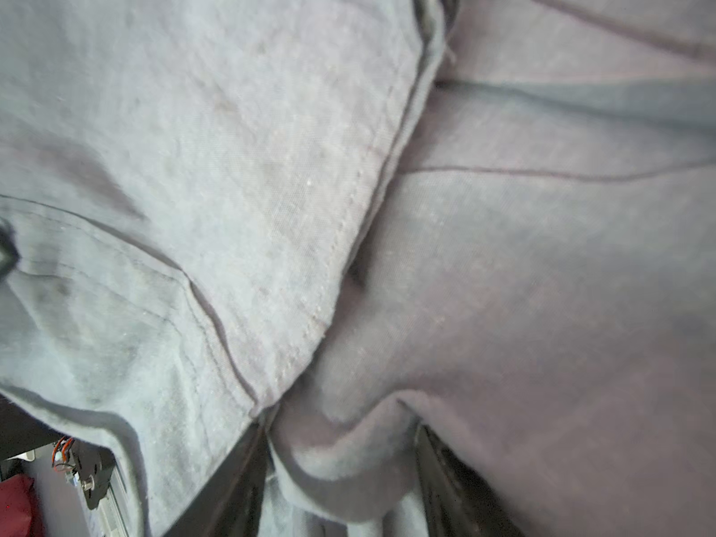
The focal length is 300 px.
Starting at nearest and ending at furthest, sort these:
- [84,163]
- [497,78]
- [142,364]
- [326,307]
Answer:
[497,78], [326,307], [84,163], [142,364]

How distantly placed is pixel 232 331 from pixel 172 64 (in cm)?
8.5

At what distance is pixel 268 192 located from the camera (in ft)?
0.287

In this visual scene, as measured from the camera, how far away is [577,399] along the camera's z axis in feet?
0.234

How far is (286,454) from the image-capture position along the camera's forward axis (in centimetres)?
8.9

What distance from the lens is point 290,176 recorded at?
84mm

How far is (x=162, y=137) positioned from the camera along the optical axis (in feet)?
0.332

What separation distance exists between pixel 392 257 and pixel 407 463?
0.056m

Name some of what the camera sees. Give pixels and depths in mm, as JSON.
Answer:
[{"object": "gray shirt", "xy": [565, 279], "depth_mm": 69}]

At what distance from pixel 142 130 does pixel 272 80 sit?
0.060 m

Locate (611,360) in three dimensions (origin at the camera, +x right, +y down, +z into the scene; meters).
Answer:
(0.055, 0.019, 0.069)

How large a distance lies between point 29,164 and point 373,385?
148 millimetres

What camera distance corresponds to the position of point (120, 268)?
0.117 meters

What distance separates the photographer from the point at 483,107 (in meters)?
0.069

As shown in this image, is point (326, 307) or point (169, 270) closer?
point (326, 307)

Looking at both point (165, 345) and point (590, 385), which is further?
point (165, 345)

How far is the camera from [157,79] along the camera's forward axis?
97 millimetres

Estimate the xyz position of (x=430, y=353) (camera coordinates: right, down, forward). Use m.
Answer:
(0.019, 0.022, 0.083)
